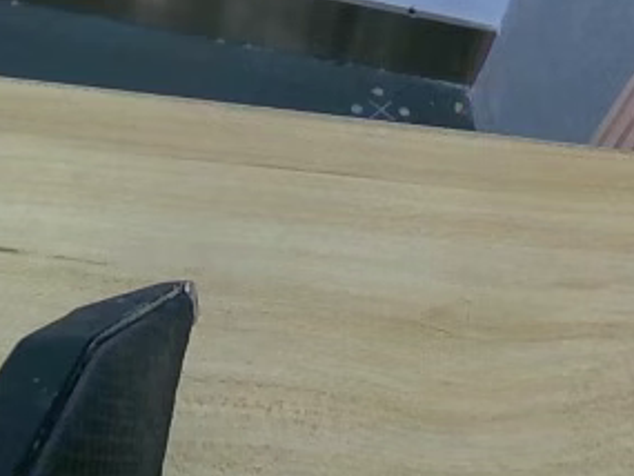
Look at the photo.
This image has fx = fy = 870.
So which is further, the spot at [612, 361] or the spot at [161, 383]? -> spot at [612, 361]
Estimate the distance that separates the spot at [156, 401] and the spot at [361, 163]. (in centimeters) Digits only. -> 12.4
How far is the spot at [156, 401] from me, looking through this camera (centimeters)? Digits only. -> 9.3
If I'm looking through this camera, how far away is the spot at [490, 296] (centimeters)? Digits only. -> 19.5
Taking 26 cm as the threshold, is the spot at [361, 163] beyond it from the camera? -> no
